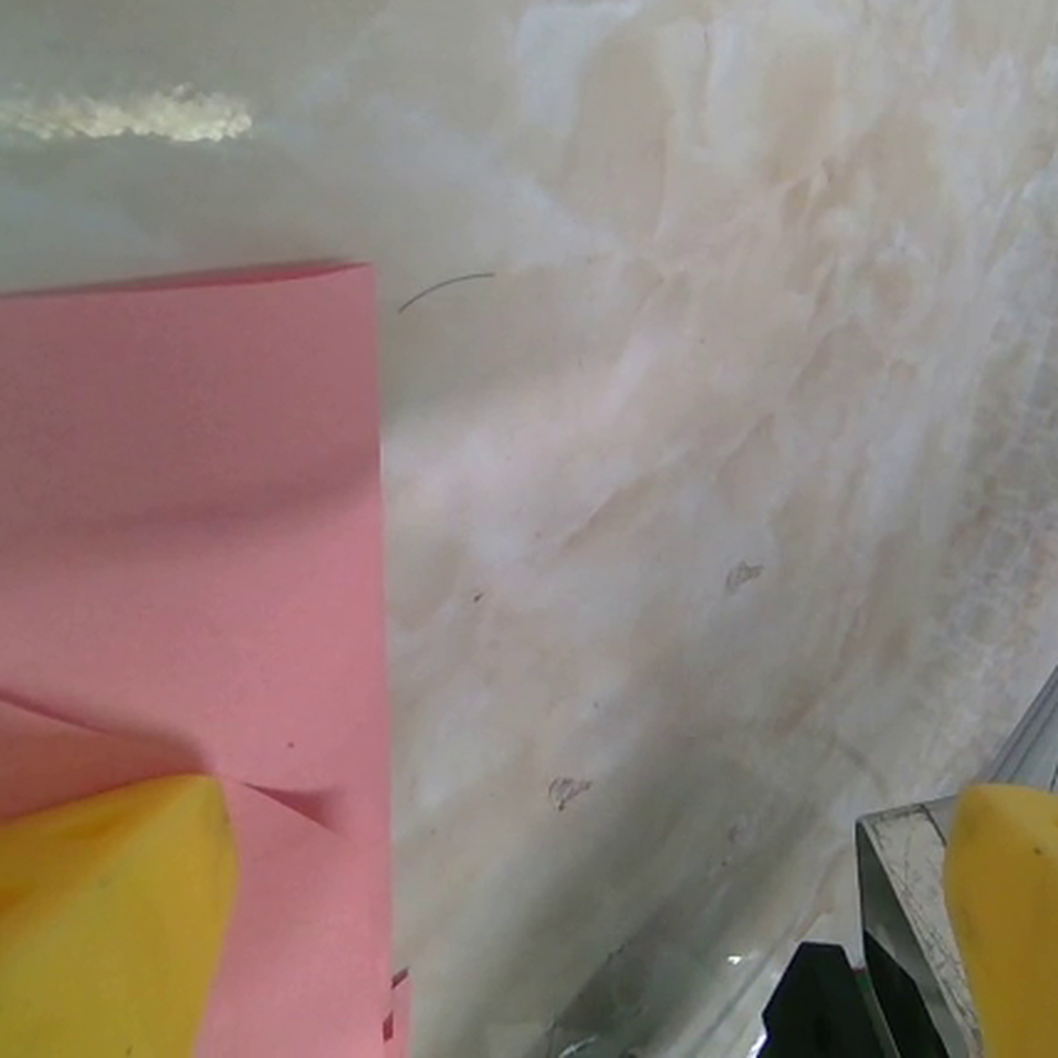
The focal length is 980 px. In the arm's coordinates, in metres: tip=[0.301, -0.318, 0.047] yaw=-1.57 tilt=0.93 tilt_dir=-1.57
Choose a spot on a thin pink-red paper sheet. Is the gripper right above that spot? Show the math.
Thin pink-red paper sheet: at (95, 569)
Where the gripper would land: (374, 702)
Gap right in the image: about -0.026 m
Gap up in the image: about 0.030 m
Image right, in the arm's axes = (cos(yaw), sin(yaw)) = (cos(-1.57), sin(-1.57)) = (0.001, -1.000)
Image up, in the arm's axes = (-sin(yaw), cos(yaw)) = (1.000, 0.001)
Move = gap right * image right + gap up * image up = -0.026 * (0.001, -1.000) + 0.030 * (1.000, 0.001) = (0.030, 0.026) m
New position = tip + move = (0.301, -0.318) + (0.030, 0.026) = (0.331, -0.292) m
Length of the move = sqrt(0.030^2 + 0.026^2) = 0.040 m
Lined up (within 0.02 m)? 0.040 >= 0.02, so no
